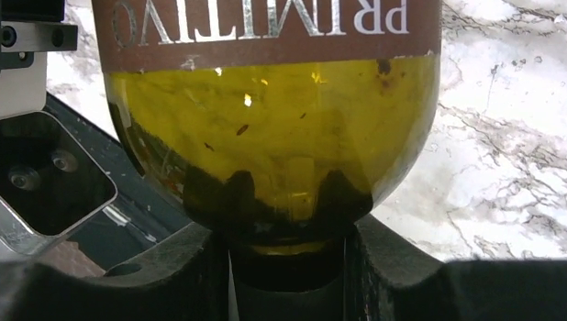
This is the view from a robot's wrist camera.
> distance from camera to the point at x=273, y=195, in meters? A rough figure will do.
0.08 meters
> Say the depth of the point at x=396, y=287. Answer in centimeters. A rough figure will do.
5 centimeters
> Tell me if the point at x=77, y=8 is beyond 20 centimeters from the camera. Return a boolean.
True
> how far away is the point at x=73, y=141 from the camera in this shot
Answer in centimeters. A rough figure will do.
15 centimeters
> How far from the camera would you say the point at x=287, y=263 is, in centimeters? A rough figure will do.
10 centimeters
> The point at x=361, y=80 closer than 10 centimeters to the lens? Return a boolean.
True
